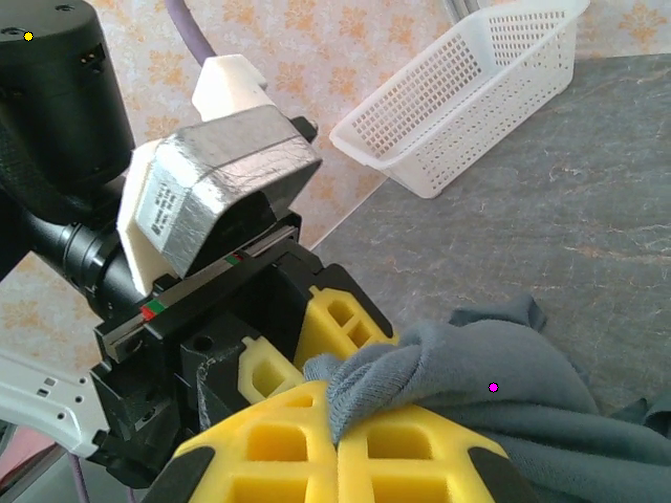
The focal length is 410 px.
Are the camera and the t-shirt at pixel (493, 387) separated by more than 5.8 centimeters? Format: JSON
{"answer": true}
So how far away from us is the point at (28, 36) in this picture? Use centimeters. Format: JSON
{"answer_cm": 12.6}
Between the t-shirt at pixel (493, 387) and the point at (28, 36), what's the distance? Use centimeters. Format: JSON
{"answer_cm": 16.6}
